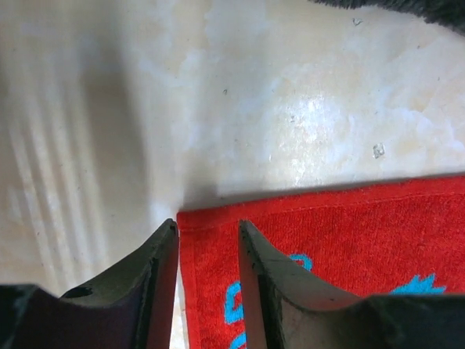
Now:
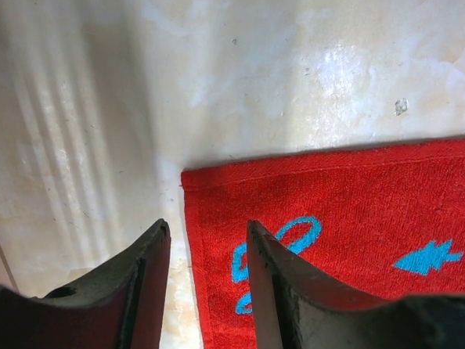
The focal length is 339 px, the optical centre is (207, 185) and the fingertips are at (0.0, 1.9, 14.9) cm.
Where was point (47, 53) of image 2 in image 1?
[44, 101]
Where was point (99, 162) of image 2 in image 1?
[91, 206]
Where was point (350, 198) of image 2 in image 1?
[338, 235]
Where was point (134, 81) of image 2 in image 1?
[129, 128]
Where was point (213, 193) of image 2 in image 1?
[207, 234]
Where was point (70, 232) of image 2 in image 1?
[58, 278]
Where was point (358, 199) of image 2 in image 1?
[345, 235]
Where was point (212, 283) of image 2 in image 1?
[205, 325]
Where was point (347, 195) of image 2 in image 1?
[336, 232]
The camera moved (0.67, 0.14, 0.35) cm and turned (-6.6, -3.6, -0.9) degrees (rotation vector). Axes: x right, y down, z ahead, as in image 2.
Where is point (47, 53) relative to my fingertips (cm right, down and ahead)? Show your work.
Match in image 1: (44, 101)
Lens distortion: small
Corrected for the turn = (44, 101) rotated by (6.6, 3.6, 0.9) degrees = (66, 59)
Shift in x = 66 − 47 = 19 px
Pixels from centre = 66 − 207 = -141 px
Depth = (focal length × move right − pixels from centre × move ahead) ÷ shift = (339 × 0.67 − (-141) × 0.35) ÷ 19 = (227.13 − (-49.35)) ÷ 19 = 276.48 ÷ 19 = 14.6 cm
Right of the camera = (x − centre x) × depth ÷ focal length = (47 − 207) × 14.6 ÷ 339 = -6.9 cm
Down from the camera = (y − centre y) × depth ÷ focal length = (53 − 185) × 14.6 ÷ 339 = -5.7 cm
From the fingertips = (right, down, depth) − fingertips = (-6.9, -5.7, 14.6) − (0.0, 1.9, 14.9) = (-6.9, -7.6, -0.3) cm
Is that point where the fingertips would close? no
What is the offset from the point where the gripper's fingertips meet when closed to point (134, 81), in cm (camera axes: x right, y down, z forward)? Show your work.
Match in image 1: (129, 128)
Lens distortion: small
Corrected for the turn = (129, 128) rotated by (6.6, 3.6, 0.9) degrees = (151, 87)
Shift in x = 151 − 134 = 17 px
Pixels from centre = 151 − 207 = -56 px
Depth = (focal length × move right − pixels from centre × move ahead) ÷ shift = (339 × 0.67 − (-56) × 0.35) ÷ 17 = (227.13 − (-19.6)) ÷ 17 = 246.73 ÷ 17 = 14.5 cm
Right of the camera = (x − centre x) × depth ÷ focal length = (134 − 207) × 14.5 ÷ 339 = -3.1 cm
Down from the camera = (y − centre y) × depth ÷ focal length = (81 − 185) × 14.5 ÷ 339 = -4.4 cm
From the fingertips = (right, down, depth) − fingertips = (-3.1, -4.4, 14.5) − (0.0, 1.9, 14.9) = (-3.1, -6.3, -0.4) cm
Is that point where the fingertips would close? no
